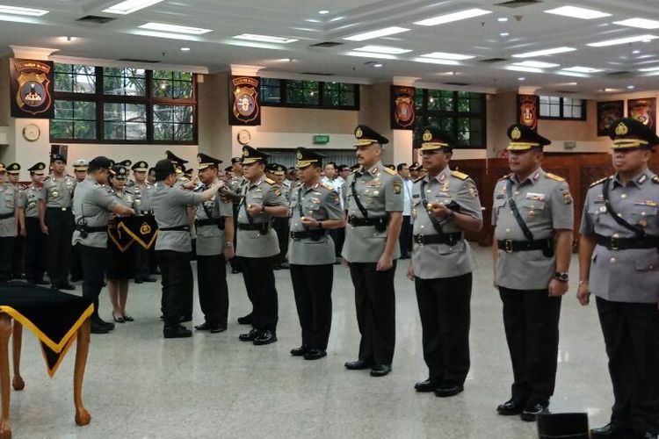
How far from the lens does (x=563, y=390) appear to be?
4648 mm

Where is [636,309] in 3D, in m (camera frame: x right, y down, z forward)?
(1.43, 0.42, 3.54)

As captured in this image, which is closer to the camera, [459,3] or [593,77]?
[459,3]

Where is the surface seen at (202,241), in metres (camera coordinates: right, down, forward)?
(-1.11, 0.19, 6.66)

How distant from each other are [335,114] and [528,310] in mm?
15034

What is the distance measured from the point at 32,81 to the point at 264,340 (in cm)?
982

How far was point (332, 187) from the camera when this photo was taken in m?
5.60

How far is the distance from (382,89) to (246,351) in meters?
13.7

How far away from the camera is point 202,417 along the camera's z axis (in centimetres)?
424

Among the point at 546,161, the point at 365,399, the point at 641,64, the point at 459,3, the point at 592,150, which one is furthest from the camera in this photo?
the point at 592,150

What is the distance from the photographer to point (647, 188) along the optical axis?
3.55 m

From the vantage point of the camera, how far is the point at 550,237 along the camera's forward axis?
4.00 metres

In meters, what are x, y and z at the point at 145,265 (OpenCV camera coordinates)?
(-2.48, 0.62, 10.21)

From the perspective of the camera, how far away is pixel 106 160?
6.75 meters

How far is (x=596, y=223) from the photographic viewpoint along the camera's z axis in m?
3.70

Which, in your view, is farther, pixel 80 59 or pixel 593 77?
pixel 593 77

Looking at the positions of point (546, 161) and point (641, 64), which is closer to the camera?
point (546, 161)

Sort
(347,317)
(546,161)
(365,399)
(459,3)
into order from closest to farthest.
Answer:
1. (365,399)
2. (347,317)
3. (459,3)
4. (546,161)

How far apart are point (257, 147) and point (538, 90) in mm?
9131

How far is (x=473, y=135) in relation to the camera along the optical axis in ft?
70.1

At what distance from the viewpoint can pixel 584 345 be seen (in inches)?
233

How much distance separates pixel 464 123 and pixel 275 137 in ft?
20.8

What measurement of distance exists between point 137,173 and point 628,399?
8161mm
